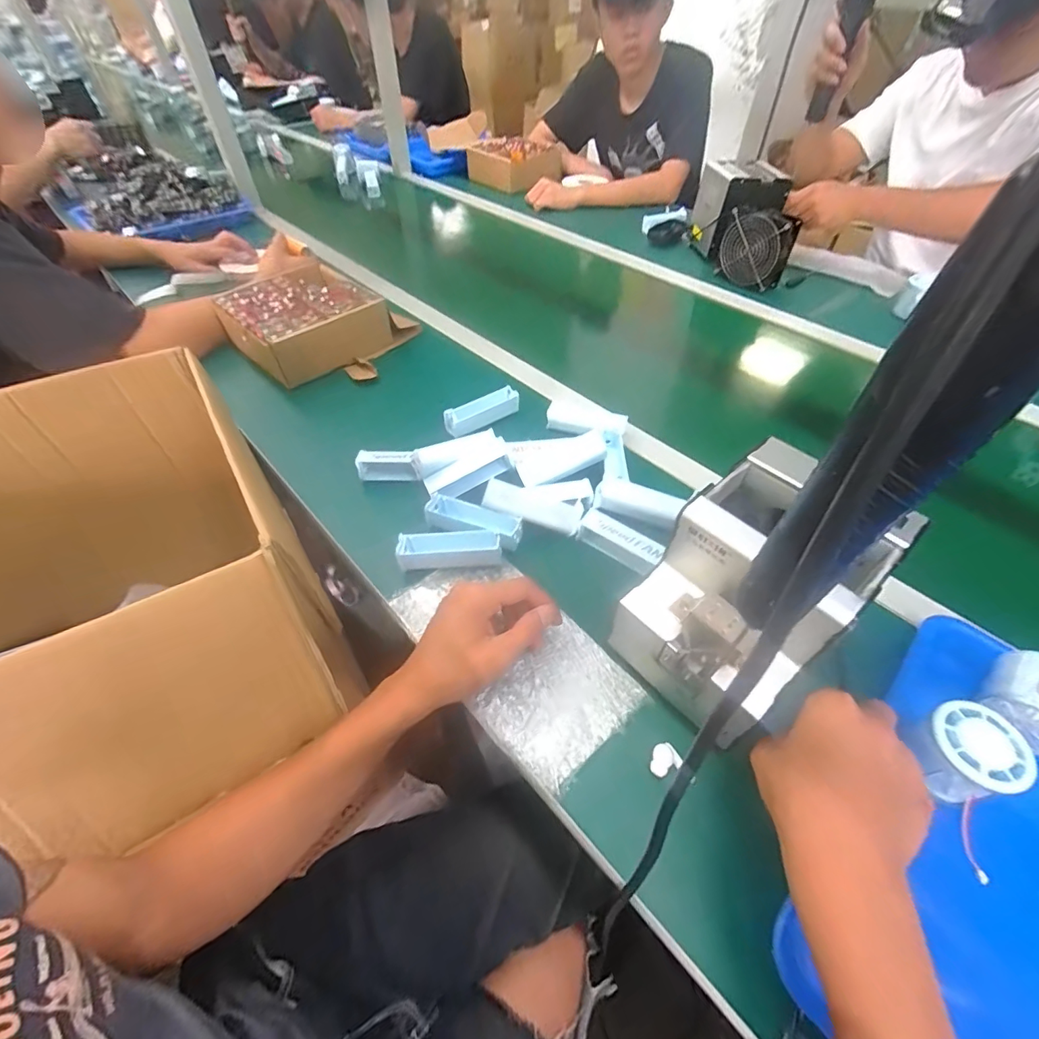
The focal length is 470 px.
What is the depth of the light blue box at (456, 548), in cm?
46.7
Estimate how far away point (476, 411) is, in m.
0.62
